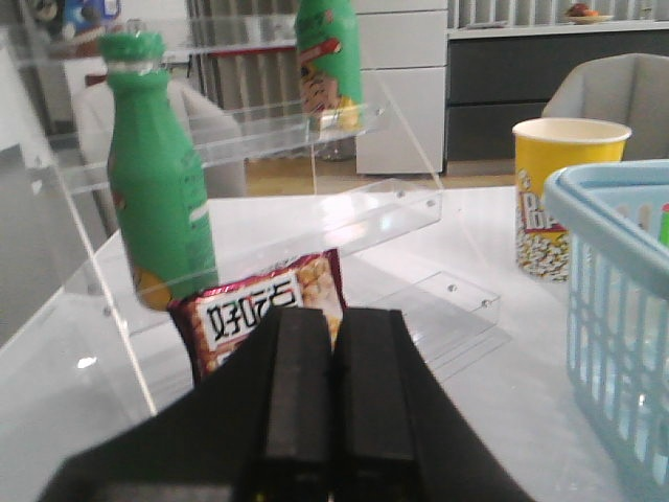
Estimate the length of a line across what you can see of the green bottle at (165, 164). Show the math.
Actual size ≈ 6.1 cm
Edge pixels: (109, 177), (198, 158)
Size in pixels = sqrt((198 - 109)^2 + (177 - 158)^2) = 91 px
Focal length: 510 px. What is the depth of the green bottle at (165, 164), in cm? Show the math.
Depth = focal length * actual size / size in pixels = 510 * 6.1 / 91 = 34.2 cm
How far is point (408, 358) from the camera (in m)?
0.10
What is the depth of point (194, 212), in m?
0.37
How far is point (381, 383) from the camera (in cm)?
8.5
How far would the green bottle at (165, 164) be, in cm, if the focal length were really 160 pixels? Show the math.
Depth = focal length * actual size / size in pixels = 160 * 6.1 / 91 = 10.7 cm
